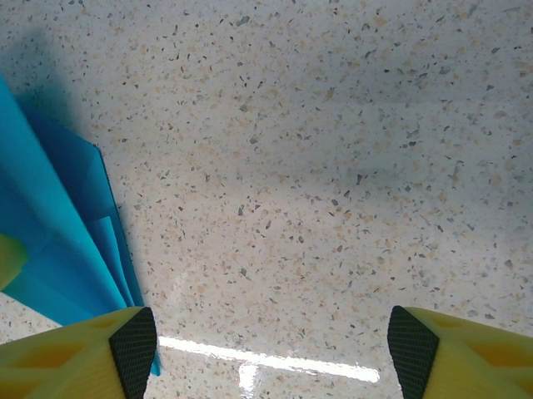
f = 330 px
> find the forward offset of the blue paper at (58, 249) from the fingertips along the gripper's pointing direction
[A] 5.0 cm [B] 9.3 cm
B
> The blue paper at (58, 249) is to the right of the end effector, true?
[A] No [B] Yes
A
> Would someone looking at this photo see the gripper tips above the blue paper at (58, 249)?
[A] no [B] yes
A
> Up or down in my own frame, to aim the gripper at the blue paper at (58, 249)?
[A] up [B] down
B
